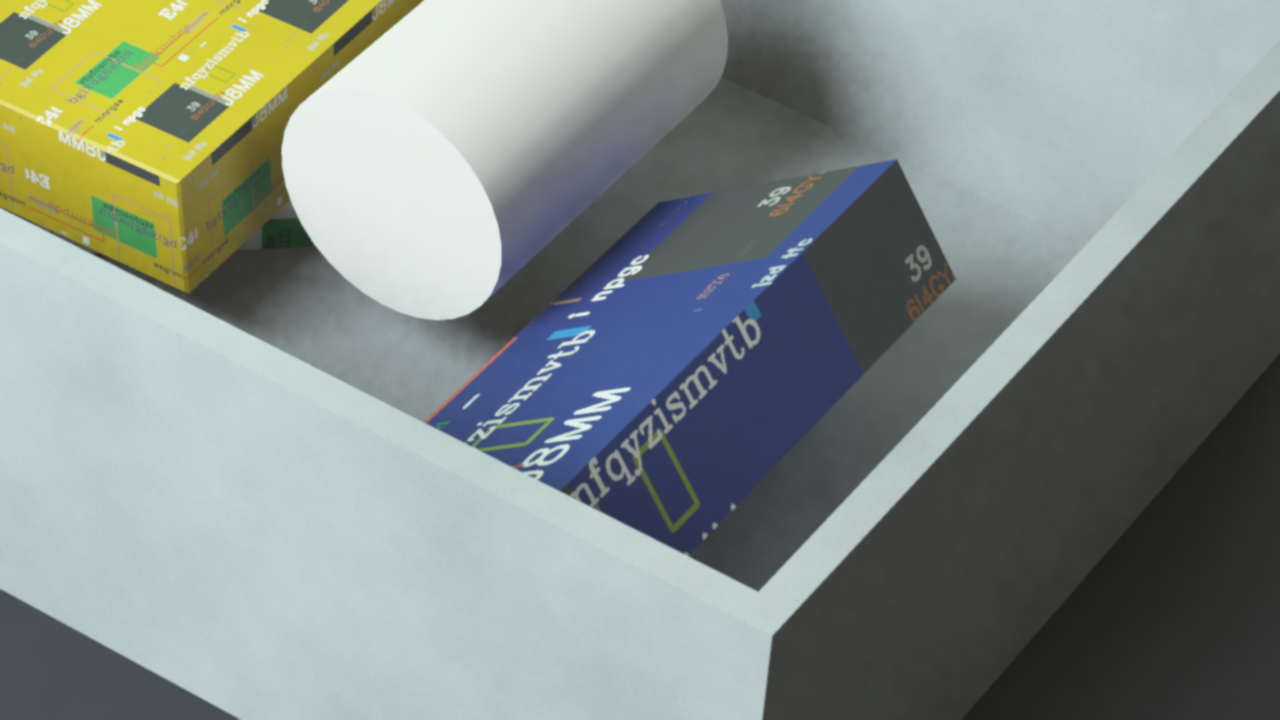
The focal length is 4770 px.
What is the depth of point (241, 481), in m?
1.148
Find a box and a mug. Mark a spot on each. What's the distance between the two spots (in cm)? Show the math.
Box: at (706, 346), depth ≈ 119.2 cm
Mug: at (488, 136), depth ≈ 123.6 cm
Difference in the image plane ≈ 7.8 cm
Depth difference = 123.6 − 119.2 = 4.4 cm
Distance = √(difference in the image plane² + depth difference²) = √(7.8² + 4.4²) = 9.0 cm
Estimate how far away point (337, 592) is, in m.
1.151
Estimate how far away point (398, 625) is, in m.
1.144
